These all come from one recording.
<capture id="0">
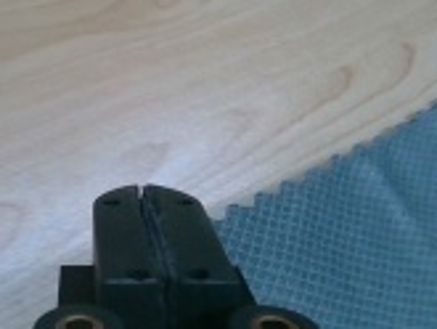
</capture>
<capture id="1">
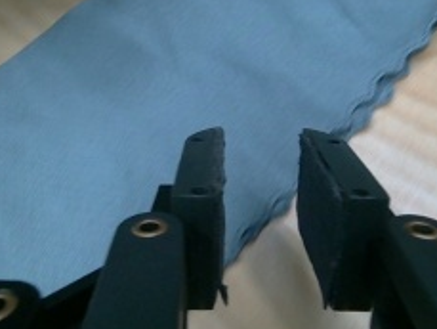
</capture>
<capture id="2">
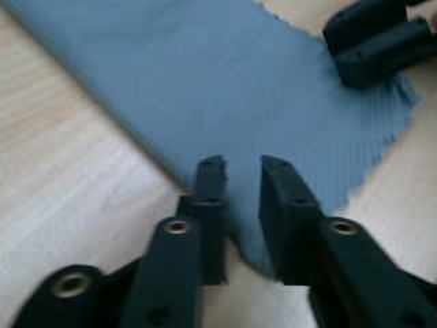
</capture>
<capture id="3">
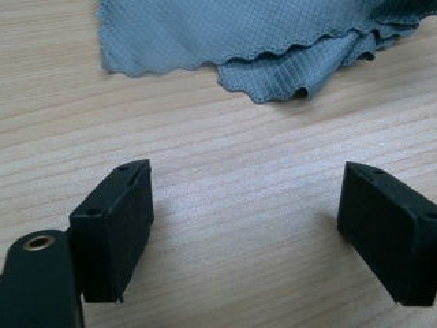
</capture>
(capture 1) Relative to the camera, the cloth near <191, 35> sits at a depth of 16.6 centimeters.
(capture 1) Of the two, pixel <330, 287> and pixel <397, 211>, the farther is pixel <397, 211>.
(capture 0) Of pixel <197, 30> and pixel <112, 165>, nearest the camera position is pixel <112, 165>.
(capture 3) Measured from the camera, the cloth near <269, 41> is 14.2 centimeters away.
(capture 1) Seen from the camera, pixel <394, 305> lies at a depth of 6.7 centimeters.
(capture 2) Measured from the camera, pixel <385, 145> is 14.9 centimeters away.
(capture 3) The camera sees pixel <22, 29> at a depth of 15.8 centimeters.
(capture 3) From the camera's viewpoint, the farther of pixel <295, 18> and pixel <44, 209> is pixel <295, 18>.
